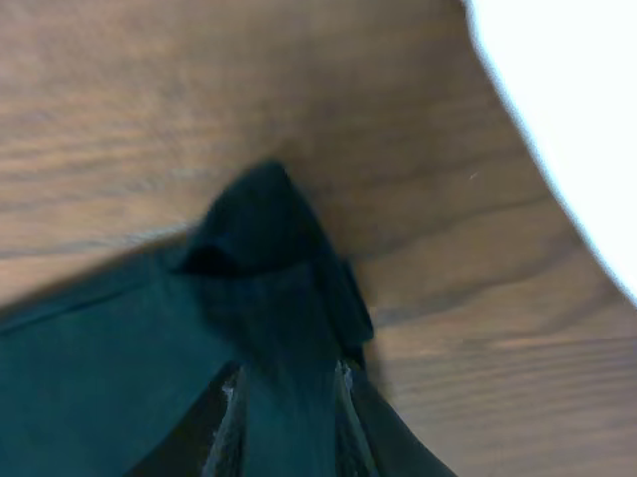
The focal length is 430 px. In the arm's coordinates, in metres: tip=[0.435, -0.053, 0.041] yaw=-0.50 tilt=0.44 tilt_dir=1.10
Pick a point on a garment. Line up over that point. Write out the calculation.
Garment: at (176, 370)
Going straight down, the gripper lands at: (290, 338)
Gap right in the image: about -0.040 m
Gap up in the image: about -0.012 m
Image right, in the arm's axes = (cos(yaw), sin(yaw)) = (cos(-0.50), sin(-0.50)) = (0.878, -0.479)
Image up, in the arm's axes = (-sin(yaw), cos(yaw)) = (0.479, 0.878)
Move = gap right * image right + gap up * image up = -0.040 * (0.878, -0.479) + (-0.012) * (0.479, 0.878) = (-0.041, 0.009) m
Goal = tip + move = (0.435, -0.053) + (-0.041, 0.009) = (0.394, -0.044) m
Distance to move = sqrt((-0.041)^2 + 0.009^2) = 0.042 m
Lined up to begin with (within 0.02 m)? 0.042 >= 0.02, so no
